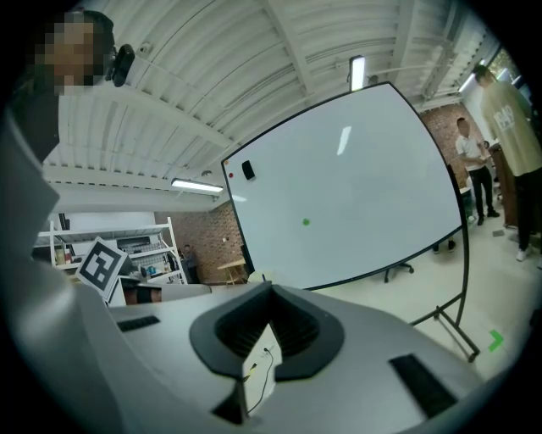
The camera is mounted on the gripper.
The actual distance between the magnet @ x=306, y=223 and pixel x=238, y=115 is close to 2.1 m.
The distance between the lens and pixel x=179, y=275 is 2.0 m.
The image puts the magnet @ x=306, y=223 at a depth of 0.6 m.
